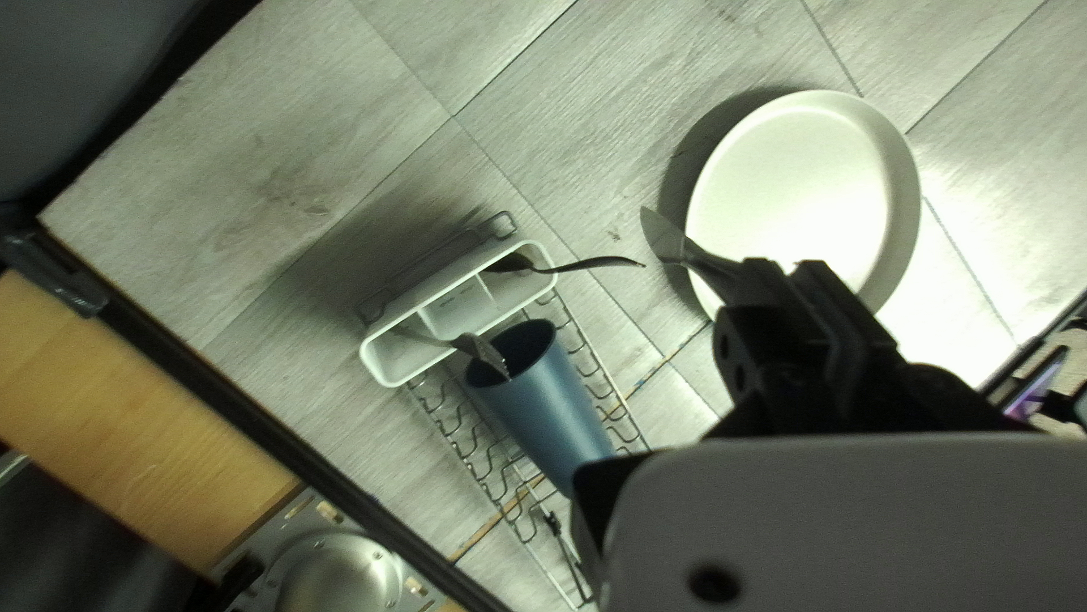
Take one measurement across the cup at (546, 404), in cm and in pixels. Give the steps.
Actual size: about 7.6 cm
Endpoints: (512, 436), (579, 374)
Apparent size = sqrt((579 - 512)^2 + (436 - 374)^2) = 91 px
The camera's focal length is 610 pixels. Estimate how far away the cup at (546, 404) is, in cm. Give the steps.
Distance = focal length * actual size / apparent size = 610 * 7.6 / 91 = 50.9 cm
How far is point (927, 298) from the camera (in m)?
0.64
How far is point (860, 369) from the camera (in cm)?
12.0
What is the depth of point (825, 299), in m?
0.13
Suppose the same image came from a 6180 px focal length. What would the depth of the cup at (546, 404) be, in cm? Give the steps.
Distance = focal length * actual size / apparent size = 6180 * 7.6 / 91 = 516.1 cm
